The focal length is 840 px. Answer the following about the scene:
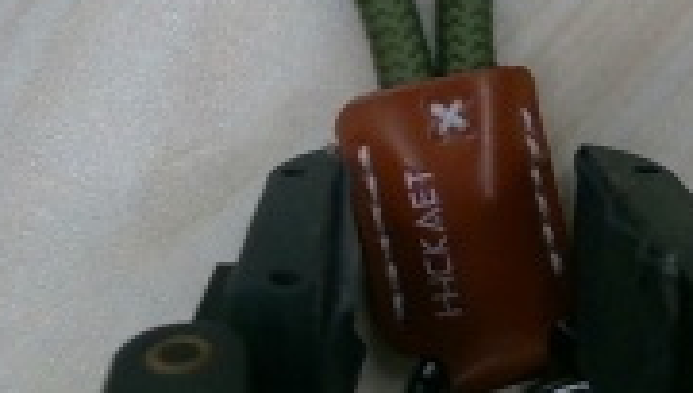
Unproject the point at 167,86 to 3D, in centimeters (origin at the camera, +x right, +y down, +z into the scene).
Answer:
(-2.3, -1.5, 11.2)

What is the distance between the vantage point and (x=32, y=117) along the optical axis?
0.114m

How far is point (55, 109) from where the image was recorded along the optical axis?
0.113 m

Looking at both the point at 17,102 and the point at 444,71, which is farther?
the point at 17,102

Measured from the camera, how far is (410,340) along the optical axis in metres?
0.091

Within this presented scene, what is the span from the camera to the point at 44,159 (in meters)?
0.114

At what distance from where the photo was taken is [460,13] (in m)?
0.089

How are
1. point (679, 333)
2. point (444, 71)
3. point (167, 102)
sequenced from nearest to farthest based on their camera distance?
point (679, 333) → point (444, 71) → point (167, 102)

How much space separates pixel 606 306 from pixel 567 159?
0.028 metres

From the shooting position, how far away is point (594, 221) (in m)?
0.085

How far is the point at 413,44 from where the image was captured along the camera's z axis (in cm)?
8.9

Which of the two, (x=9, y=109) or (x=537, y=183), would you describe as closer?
(x=537, y=183)

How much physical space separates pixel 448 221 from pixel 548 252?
0.012 m

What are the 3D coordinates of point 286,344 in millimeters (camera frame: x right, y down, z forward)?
(-5, 12, 71)

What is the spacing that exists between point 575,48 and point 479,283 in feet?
0.123

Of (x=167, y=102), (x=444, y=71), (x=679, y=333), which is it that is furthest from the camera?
(x=167, y=102)

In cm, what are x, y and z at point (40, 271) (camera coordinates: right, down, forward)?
(-4.1, 1.0, 11.6)

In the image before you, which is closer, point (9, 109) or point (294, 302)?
point (294, 302)

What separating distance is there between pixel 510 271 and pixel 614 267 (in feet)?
0.039

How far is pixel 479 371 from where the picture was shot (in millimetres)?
90

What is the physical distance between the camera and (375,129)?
0.286 ft

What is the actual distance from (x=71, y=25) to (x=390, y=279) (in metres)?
0.056
